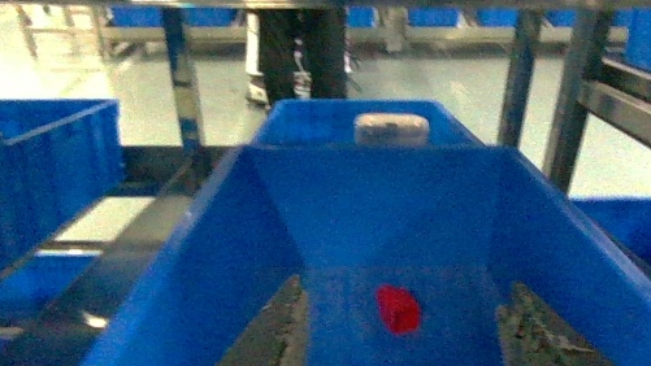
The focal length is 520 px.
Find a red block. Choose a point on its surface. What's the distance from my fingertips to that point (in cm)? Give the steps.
Where the fingertips would meet: at (401, 293), depth ≈ 10.1 cm
Red block: at (398, 309), depth ≈ 57.4 cm
Ahead = object depth - fingertip depth = 57.4 - 10.1 = 47.3 cm
Right of the fingertips ≈ 3.9 cm
Down from the fingertips ≈ 12.5 cm
Total distance = √(ahead² + right² + down²) = √(47.3² + 3.9² + 12.5²) = 49.1 cm
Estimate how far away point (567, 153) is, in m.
0.971
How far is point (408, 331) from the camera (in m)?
0.582
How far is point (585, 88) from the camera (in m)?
0.927
